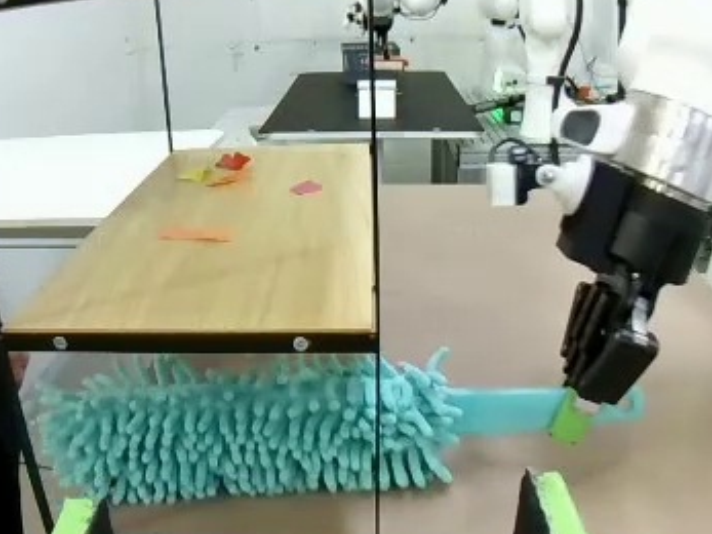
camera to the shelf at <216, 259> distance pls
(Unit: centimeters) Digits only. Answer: 44.7
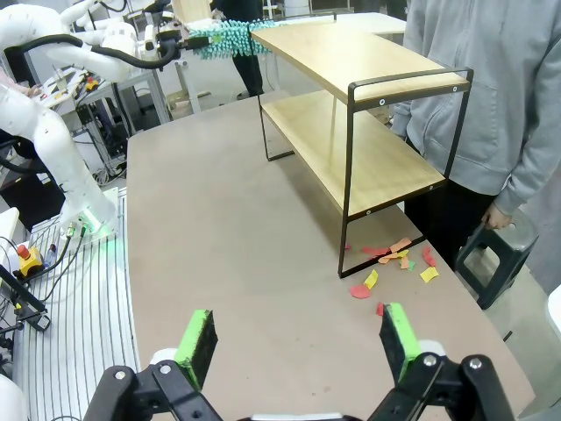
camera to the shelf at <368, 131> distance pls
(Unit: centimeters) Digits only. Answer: 55.0
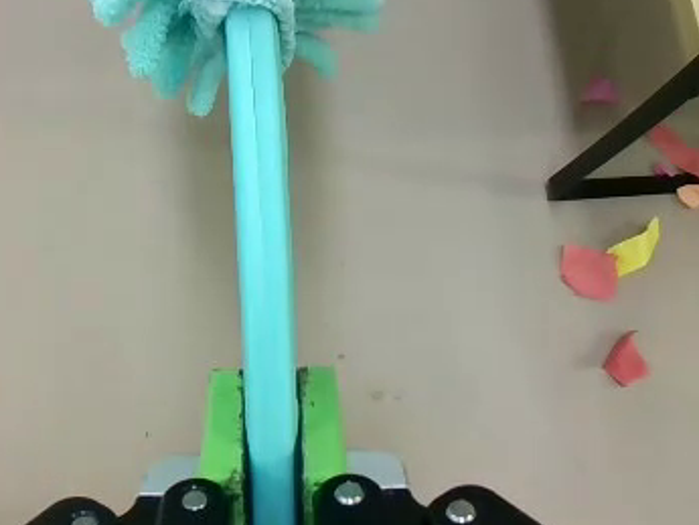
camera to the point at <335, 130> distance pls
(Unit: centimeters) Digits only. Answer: 36.7
